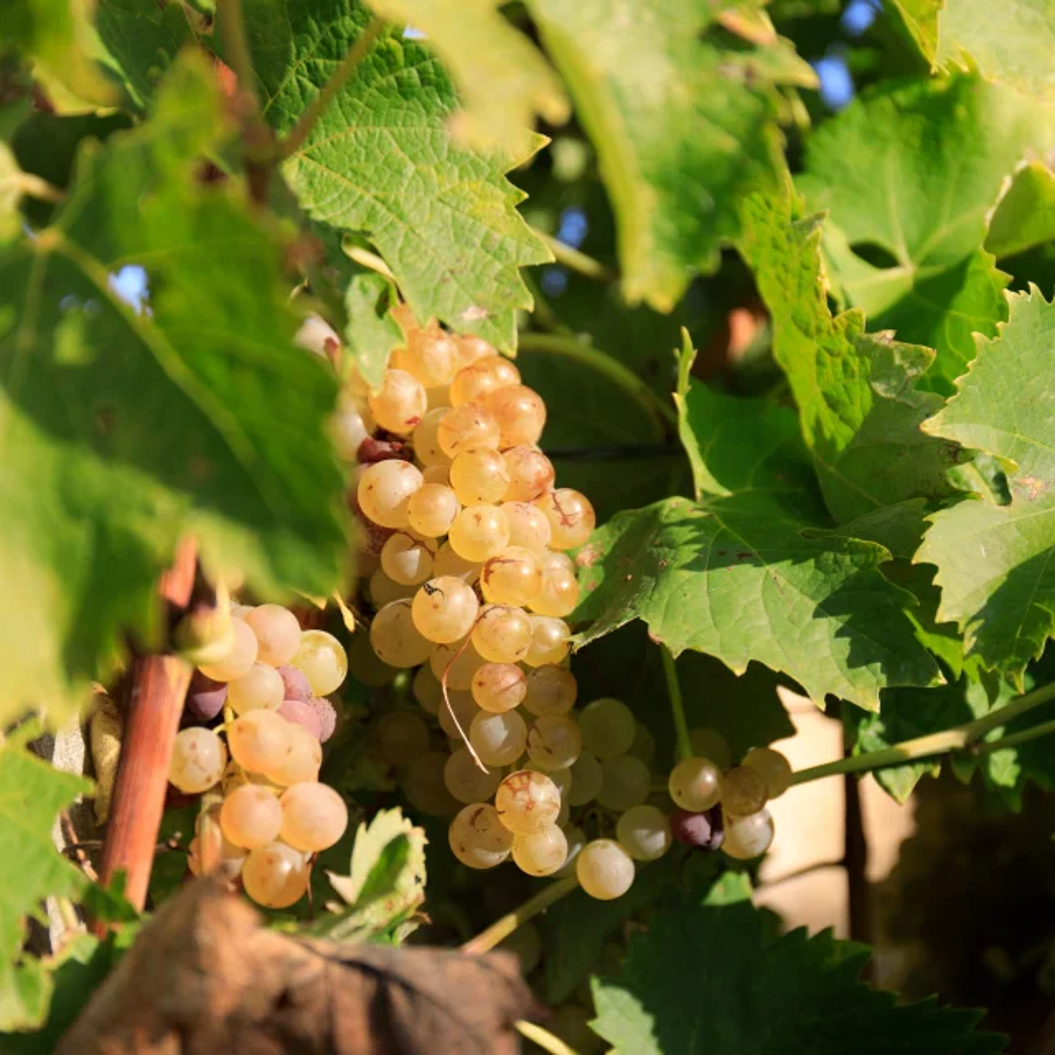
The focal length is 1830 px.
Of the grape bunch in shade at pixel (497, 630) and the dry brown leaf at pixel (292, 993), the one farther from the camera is the grape bunch in shade.
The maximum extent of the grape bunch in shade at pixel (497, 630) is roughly 0.155 m.
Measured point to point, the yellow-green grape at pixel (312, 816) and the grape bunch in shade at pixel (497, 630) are 0.063 m apart.
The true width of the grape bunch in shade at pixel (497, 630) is 0.058 m.
